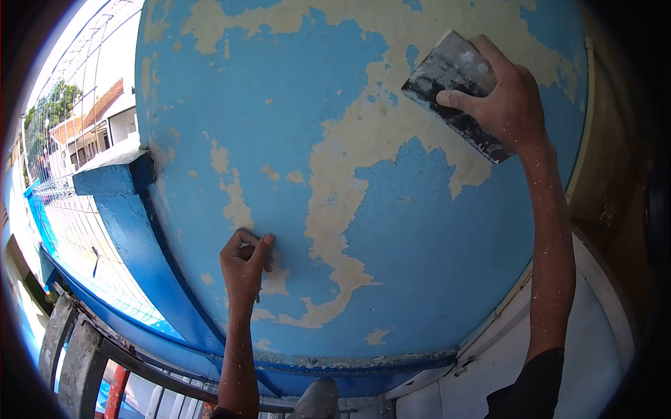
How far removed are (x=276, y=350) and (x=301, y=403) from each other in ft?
0.755

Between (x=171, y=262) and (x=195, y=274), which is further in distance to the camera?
(x=195, y=274)

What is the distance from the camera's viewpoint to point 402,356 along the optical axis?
70.0 centimetres

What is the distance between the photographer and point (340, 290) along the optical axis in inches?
16.94

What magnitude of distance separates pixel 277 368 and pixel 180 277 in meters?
0.543

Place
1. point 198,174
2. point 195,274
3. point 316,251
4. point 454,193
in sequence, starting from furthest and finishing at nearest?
1. point 195,274
2. point 316,251
3. point 454,193
4. point 198,174

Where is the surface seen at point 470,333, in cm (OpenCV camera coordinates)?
(56.6, 47.4, 65.4)

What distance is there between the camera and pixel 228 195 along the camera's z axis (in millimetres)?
300

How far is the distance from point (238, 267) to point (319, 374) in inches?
27.01

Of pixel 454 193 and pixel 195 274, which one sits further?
pixel 195 274

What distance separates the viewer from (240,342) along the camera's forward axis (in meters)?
0.285

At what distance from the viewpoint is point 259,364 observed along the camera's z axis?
66.4 cm

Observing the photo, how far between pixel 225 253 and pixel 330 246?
17.3 cm

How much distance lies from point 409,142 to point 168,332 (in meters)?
1.114

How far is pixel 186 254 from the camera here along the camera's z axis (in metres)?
0.378

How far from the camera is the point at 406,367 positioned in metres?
0.701

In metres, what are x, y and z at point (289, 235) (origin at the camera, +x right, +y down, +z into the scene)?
(-0.070, 0.028, 0.348)

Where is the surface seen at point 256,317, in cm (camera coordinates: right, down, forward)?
(-20.5, 26.7, 50.9)

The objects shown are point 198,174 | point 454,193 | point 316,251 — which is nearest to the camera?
point 198,174

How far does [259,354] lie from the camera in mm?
675

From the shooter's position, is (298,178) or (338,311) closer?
(298,178)

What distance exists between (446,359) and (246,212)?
100.2cm

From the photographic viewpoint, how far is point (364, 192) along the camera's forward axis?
0.306 meters
